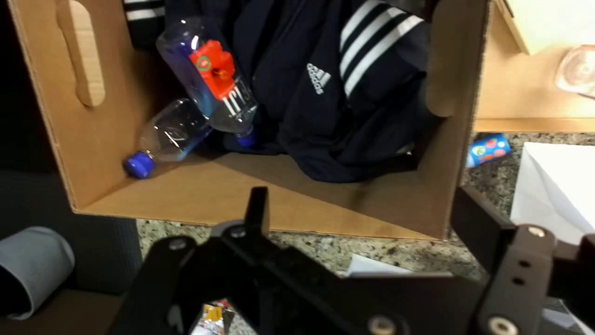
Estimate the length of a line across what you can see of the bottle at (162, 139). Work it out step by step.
Physical size ≈ 6.3 cm
Edges: (147, 123), (182, 159)
Apparent size = sqrt((182 - 147)^2 + (159 - 123)^2) = 50 px
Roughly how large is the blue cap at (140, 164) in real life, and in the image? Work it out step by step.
Physical size ≈ 3.4 cm
Edges: (130, 174), (149, 156)
Apparent size = sqrt((149 - 130)^2 + (174 - 156)^2) = 26 px
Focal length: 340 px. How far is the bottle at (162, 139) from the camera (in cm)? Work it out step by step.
Depth = focal length * physical size / apparent size = 340 * 6.3 / 50 = 42.8 cm
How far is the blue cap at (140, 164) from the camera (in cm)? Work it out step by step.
Depth = focal length * physical size / apparent size = 340 * 3.4 / 26 = 44.5 cm
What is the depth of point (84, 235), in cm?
181.0
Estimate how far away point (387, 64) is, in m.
0.336
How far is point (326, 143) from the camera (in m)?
0.413
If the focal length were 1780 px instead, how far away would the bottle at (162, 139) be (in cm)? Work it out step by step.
Depth = focal length * physical size / apparent size = 1780 * 6.3 / 50 = 224.3 cm
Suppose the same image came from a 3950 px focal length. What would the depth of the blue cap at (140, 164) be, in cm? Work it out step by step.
Depth = focal length * physical size / apparent size = 3950 * 3.4 / 26 = 516.5 cm
